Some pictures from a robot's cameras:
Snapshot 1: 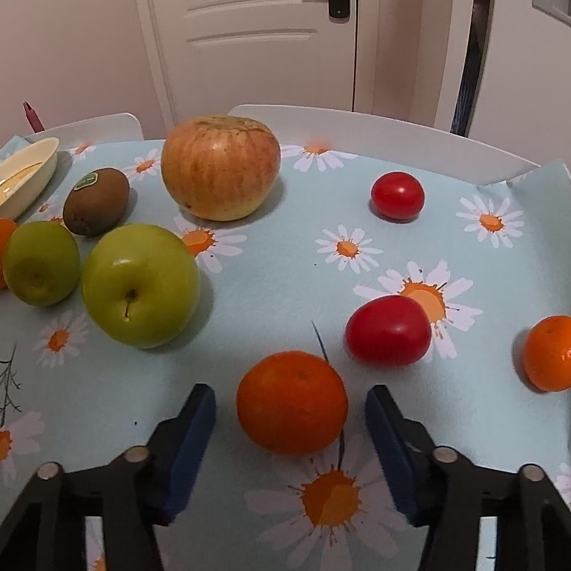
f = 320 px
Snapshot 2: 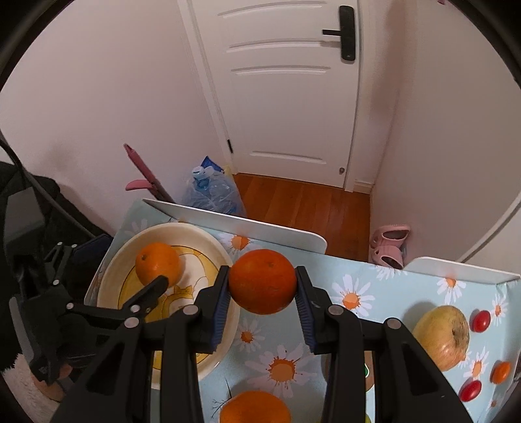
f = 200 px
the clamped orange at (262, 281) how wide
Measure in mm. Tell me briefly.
36 millimeters
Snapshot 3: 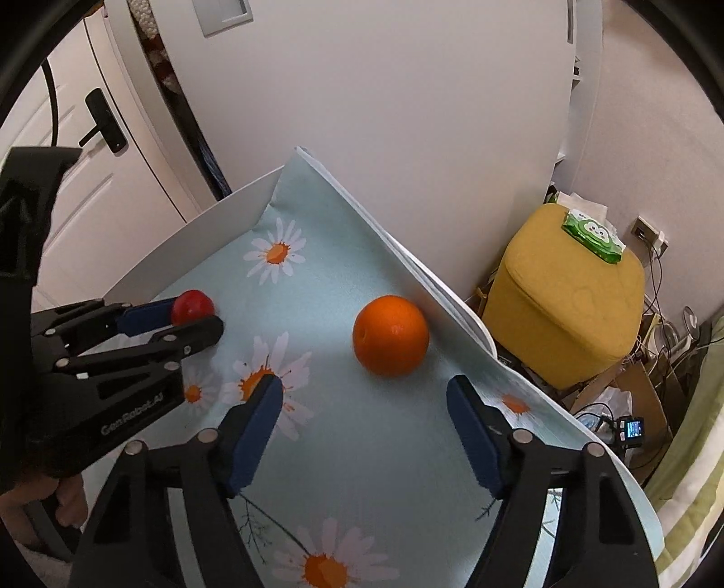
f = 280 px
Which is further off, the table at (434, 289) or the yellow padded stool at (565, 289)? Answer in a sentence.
The yellow padded stool is the more distant one.
